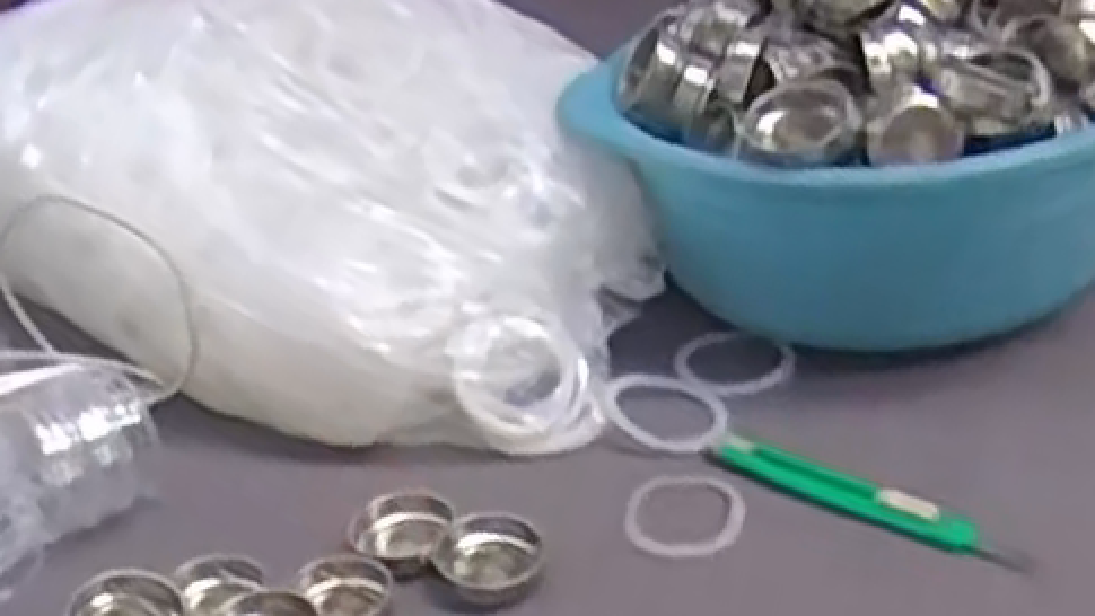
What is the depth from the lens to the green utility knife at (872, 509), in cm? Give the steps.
Opposite edges: (715, 448), (1031, 562)
Physical span parallel to the image plane ~ 13.8 cm
Apparent span = sqrt((1031 - 715)**2 + (562 - 448)**2) = 336 px
Focal length ~ 1530 px
Depth = focal length * physical span / apparent span = 1530 * 13.8 / 336 = 62.8 cm
